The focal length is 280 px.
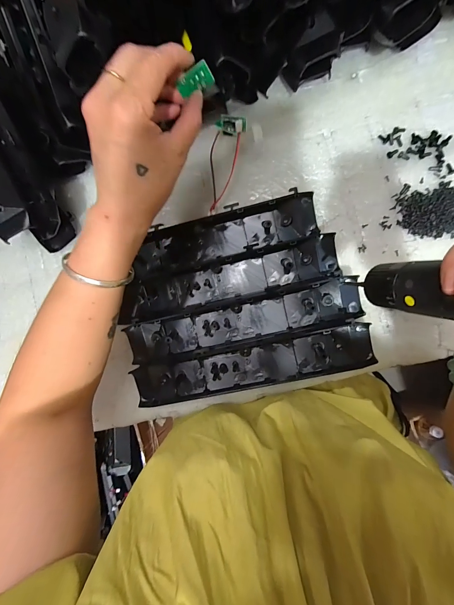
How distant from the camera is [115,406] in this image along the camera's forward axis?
1.160 feet

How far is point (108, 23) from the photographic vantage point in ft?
0.681

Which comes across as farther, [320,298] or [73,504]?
[320,298]

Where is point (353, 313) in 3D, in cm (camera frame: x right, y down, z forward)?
(14.3, 1.3, 31.5)

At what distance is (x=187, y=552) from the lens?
15.0 centimetres

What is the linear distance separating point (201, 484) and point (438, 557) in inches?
5.11

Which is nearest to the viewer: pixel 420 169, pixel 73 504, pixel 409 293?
pixel 409 293

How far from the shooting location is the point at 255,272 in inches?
13.23

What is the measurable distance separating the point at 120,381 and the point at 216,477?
0.679 ft

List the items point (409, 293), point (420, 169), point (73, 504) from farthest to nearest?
1. point (420, 169)
2. point (73, 504)
3. point (409, 293)

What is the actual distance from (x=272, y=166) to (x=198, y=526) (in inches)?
13.85

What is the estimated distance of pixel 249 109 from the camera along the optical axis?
338 mm

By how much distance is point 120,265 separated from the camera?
23.4cm

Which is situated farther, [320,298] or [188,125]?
[320,298]

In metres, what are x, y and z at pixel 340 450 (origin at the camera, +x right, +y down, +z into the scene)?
(0.078, 0.101, 0.190)

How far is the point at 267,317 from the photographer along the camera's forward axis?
0.331m

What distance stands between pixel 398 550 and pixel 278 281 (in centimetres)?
24.4

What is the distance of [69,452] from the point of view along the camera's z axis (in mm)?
223

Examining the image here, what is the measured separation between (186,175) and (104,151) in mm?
172

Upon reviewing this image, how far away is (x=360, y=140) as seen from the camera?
0.327 m

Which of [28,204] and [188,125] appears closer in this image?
[188,125]

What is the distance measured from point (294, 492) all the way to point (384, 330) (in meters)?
0.210

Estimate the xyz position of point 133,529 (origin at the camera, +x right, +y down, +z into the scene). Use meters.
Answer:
(-0.061, 0.147, 0.181)
